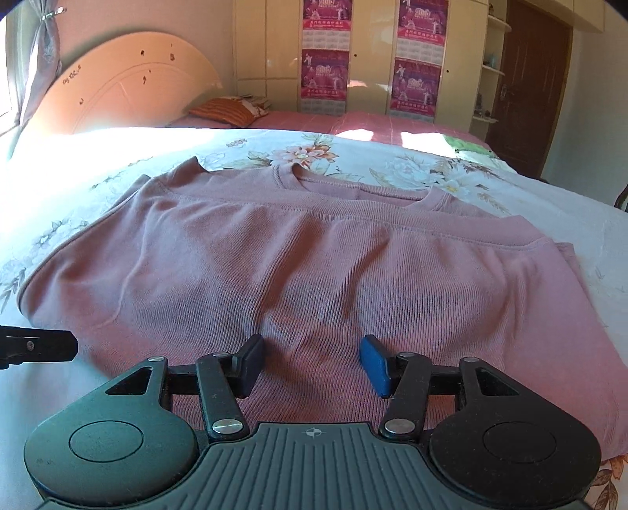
Question: Let me know the depth of point [492, 270]. (Unit: m) A rough figure will do.
Answer: Point [492, 270] is at a depth of 0.2 metres.

Question: How much larger is the depth of point [381, 87] than that of point [252, 119] in m? A rough figure will do.
Answer: From the camera, point [381, 87] is more distant than point [252, 119] by 0.4 metres.

Question: Find the depth of point [517, 124]. (Unit: m) A rough figure will do.
Answer: From the viewpoint of this photo, point [517, 124] is 2.2 metres away.

Question: Identify whichever of point [265, 24] and point [351, 329] lies farther from the camera.
Answer: Between point [351, 329] and point [265, 24], the one that lies farther from the camera is point [265, 24].

Question: Measure how far point [492, 270] and point [265, 24] are from each other. (Unit: m) A rough figure will do.
Answer: Point [492, 270] and point [265, 24] sit about 2.6 metres from each other.

Question: Say the depth of point [327, 301]. (Unit: m) A rough figure will do.
Answer: Point [327, 301] has a depth from the camera of 0.2 metres.

Question: Please give distance of point [327, 301] from point [517, 124]. (Unit: m) A rough figure will do.
Answer: Point [327, 301] and point [517, 124] sit about 3.3 metres from each other.

